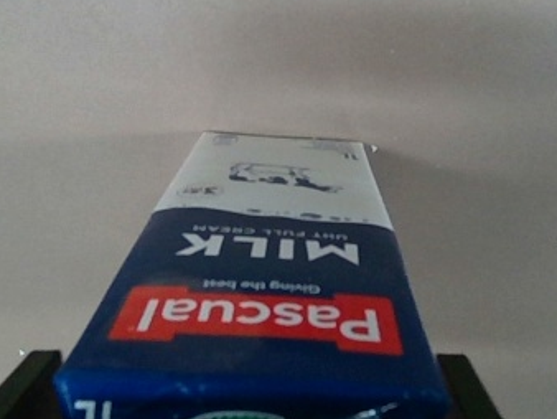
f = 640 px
The spot at pixel x=86, y=413 to the milk at x=276, y=276, how far? Reply in plain English. distance from the spot at pixel x=86, y=413 to the milk at x=276, y=276 is roughly 5.4 centimeters
Any idea how far the spot at pixel x=111, y=121 is from the spot at pixel x=98, y=35? Reply in plain English. Measured point to point, the spot at pixel x=111, y=121 and the spot at pixel x=98, y=35 are 3.9 centimeters apart.
Depth of the milk at x=276, y=276 from the viewer? Reply in plain English. From the lens, the milk at x=276, y=276 is about 15.2 centimeters away.
Of the spot at pixel x=86, y=413 and the spot at pixel x=221, y=104, which is a longer way from the camera? Reply in plain English. In terms of distance to the camera, between the spot at pixel x=86, y=413 and the spot at pixel x=221, y=104 the larger belongs to the spot at pixel x=221, y=104.
